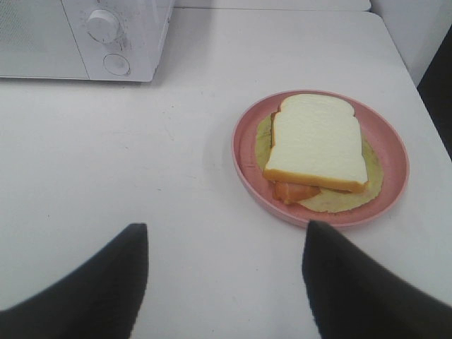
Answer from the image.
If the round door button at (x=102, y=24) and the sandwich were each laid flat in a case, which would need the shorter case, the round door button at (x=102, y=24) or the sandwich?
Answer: the round door button
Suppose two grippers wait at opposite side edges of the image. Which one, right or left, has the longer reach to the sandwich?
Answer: left
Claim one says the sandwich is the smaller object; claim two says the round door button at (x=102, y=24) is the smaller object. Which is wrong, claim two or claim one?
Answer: claim one
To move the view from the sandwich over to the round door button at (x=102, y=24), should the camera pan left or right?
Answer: left
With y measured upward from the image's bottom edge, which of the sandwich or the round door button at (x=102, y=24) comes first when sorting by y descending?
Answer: the round door button
